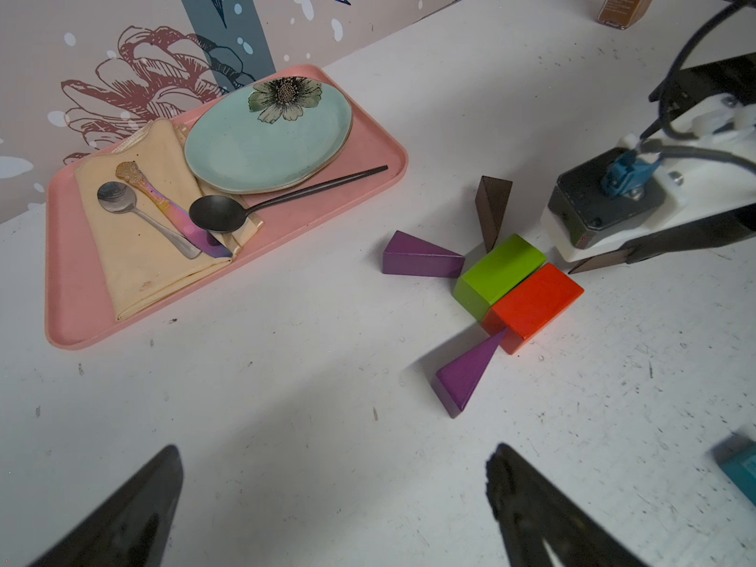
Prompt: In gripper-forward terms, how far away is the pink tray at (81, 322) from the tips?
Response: 18.4 centimetres.

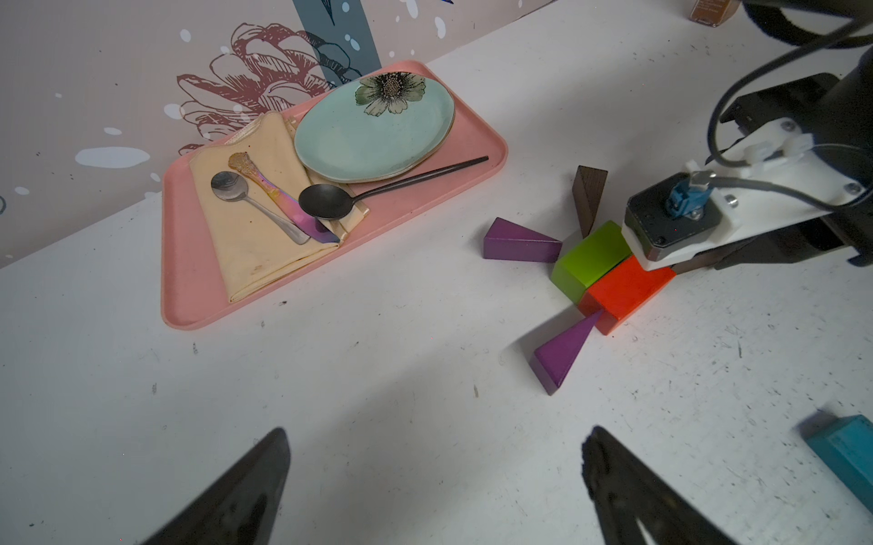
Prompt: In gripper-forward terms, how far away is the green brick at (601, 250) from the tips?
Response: 15.6 centimetres.

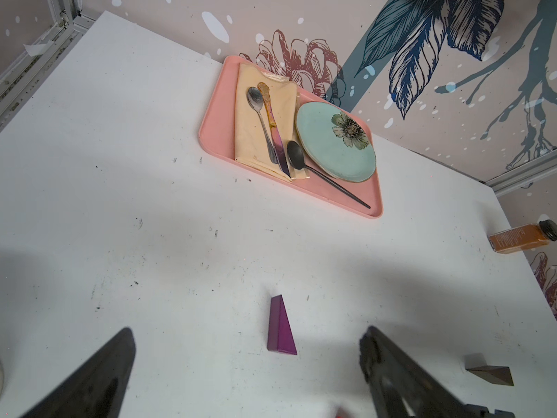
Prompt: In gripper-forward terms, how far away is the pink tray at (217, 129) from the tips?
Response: 35.9 centimetres.

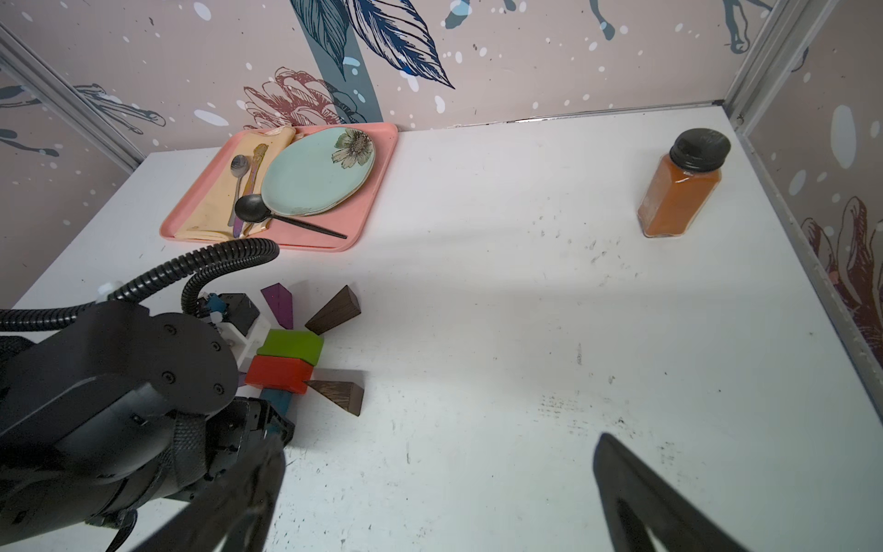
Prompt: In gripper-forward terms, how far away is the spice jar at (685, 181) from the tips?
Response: 23.7 centimetres.

